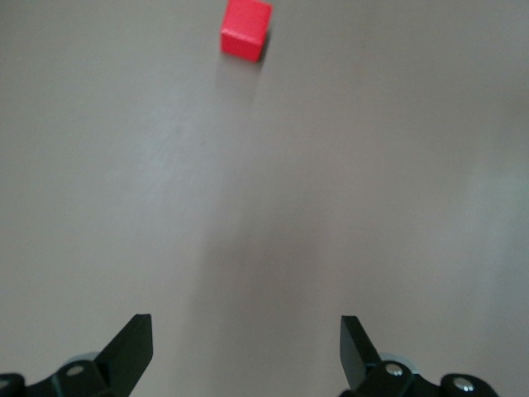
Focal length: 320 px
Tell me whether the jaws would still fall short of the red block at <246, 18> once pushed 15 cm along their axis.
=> yep
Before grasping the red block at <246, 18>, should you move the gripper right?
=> nope
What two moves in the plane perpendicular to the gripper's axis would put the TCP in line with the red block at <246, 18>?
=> left: 1.3 cm, up: 24.9 cm
